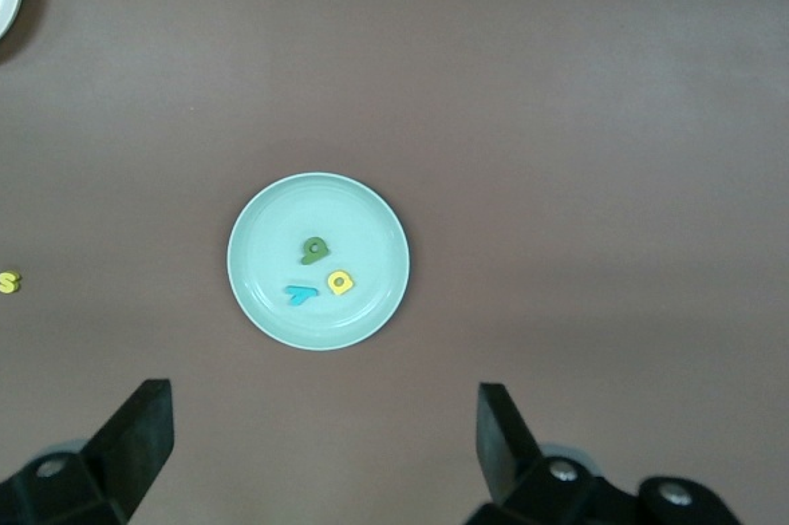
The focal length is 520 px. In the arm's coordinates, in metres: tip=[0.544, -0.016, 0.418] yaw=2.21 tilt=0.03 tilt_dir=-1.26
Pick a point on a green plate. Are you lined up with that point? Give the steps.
Green plate: pixel (267, 244)
Where the gripper would land: (362, 220)
Error right in the picture ≈ -0.107 m
Error up in the picture ≈ -0.026 m
Picture right, in the arm's axes = (cos(yaw), sin(yaw)) = (cos(2.21), sin(2.21)) = (-0.597, 0.803)
Picture up, in the arm's axes = (-sin(yaw), cos(yaw)) = (-0.803, -0.597)
Move = error right × picture right + error up × picture up = -0.107 × (-0.597, 0.803) + (-0.026) × (-0.803, -0.597) = (0.085, -0.070) m
Goal = tip + move = (0.544, -0.016) + (0.085, -0.070) = (0.629, -0.086) m
Distance to move = √(0.085² + (-0.070)²) = 0.110 m
Lined up (within 0.02 m)? 0.110 ≥ 0.02, so no
